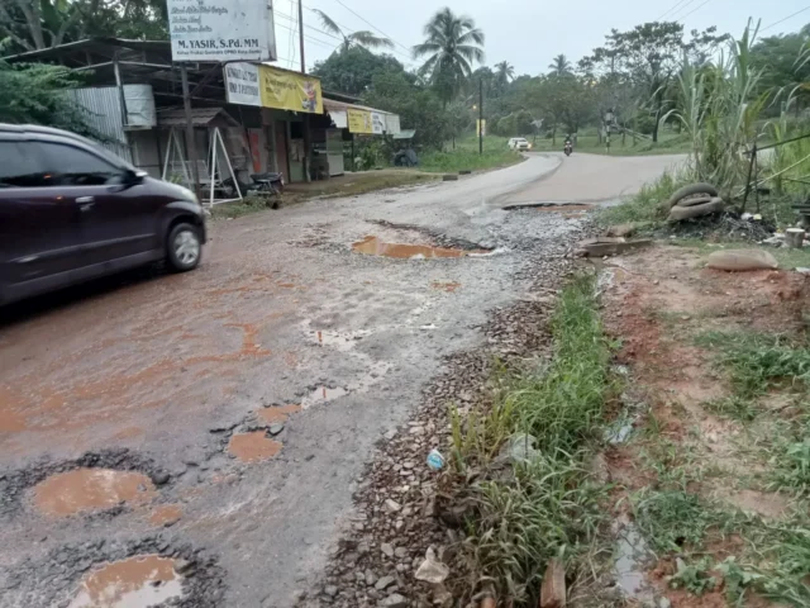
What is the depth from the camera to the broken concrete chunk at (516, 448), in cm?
299.8
